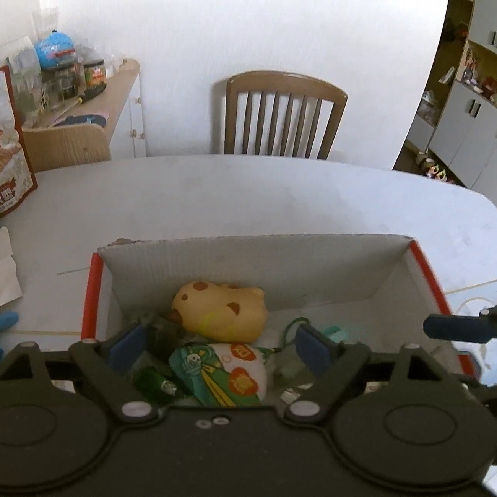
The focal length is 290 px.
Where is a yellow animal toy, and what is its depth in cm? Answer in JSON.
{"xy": [222, 313], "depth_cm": 21.0}
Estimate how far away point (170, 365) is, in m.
0.208
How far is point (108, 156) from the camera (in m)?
0.466
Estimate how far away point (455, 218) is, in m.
0.442
